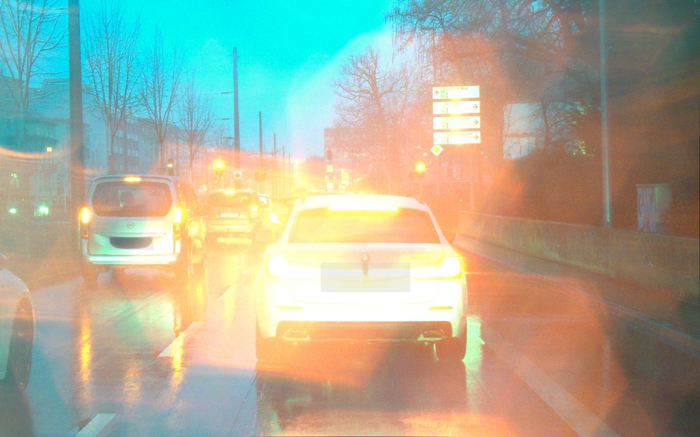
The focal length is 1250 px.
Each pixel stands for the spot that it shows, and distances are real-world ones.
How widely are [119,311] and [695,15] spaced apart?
997 cm

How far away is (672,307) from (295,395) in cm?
866

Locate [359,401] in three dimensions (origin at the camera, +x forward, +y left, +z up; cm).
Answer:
(1008, -9, -151)

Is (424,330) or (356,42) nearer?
(424,330)

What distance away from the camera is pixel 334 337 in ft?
32.9

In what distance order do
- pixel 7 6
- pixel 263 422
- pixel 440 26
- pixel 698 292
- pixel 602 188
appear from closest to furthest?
pixel 263 422
pixel 698 292
pixel 7 6
pixel 602 188
pixel 440 26

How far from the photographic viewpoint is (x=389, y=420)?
990cm

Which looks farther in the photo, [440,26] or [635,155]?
[440,26]

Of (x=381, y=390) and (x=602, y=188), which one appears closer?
(x=381, y=390)

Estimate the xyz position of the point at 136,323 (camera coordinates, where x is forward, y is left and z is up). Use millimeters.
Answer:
(20228, 3425, -1755)

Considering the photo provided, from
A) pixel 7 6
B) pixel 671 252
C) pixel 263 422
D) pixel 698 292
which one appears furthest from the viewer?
pixel 7 6

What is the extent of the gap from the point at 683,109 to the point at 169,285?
8510 millimetres

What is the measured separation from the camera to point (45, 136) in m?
20.1

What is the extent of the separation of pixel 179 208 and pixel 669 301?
798 centimetres

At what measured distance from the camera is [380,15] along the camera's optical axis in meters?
46.5

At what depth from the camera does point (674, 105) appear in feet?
60.3

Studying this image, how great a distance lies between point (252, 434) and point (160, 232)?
10.8 meters

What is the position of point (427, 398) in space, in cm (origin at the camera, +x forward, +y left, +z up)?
(1000, -64, -147)

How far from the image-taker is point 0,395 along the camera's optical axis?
8.57m

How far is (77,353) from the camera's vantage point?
20.1m

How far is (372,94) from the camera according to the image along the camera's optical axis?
4685 cm

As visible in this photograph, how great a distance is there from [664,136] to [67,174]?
377 inches

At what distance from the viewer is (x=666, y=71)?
18136mm
